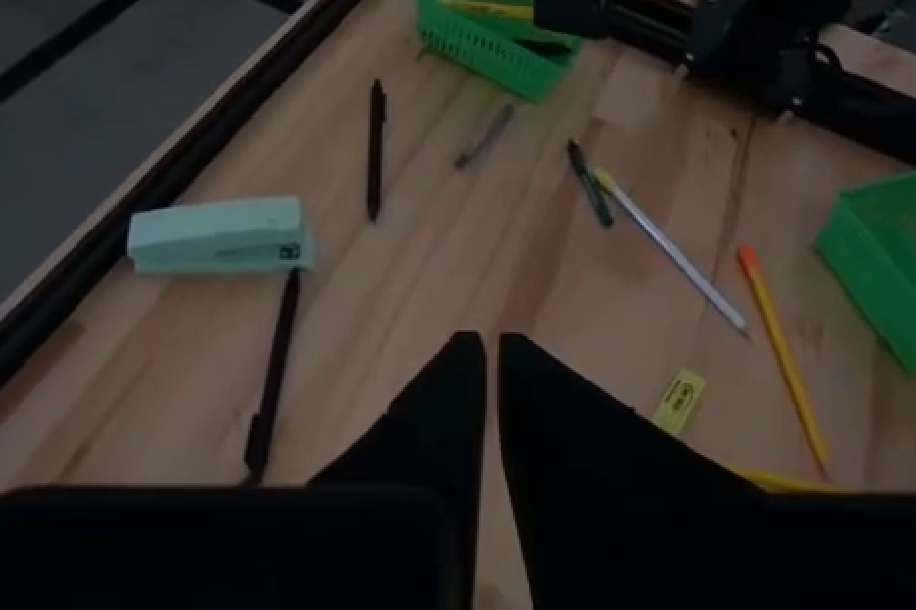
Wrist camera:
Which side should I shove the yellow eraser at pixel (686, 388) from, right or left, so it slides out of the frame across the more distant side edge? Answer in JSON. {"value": "right"}
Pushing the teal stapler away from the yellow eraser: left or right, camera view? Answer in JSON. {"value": "left"}
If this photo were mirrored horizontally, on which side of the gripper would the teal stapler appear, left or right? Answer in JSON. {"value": "right"}
